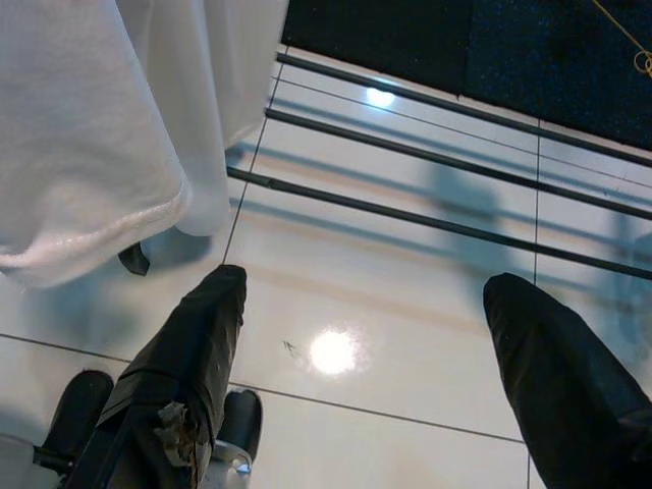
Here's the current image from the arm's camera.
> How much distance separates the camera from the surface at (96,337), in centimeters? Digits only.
60.4
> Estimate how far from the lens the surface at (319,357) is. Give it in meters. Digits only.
0.663
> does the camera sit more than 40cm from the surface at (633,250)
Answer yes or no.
Yes.
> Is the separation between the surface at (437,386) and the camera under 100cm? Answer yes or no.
Yes.
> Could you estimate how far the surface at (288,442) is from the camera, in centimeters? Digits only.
62.0
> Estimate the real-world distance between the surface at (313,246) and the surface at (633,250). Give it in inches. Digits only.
25.0
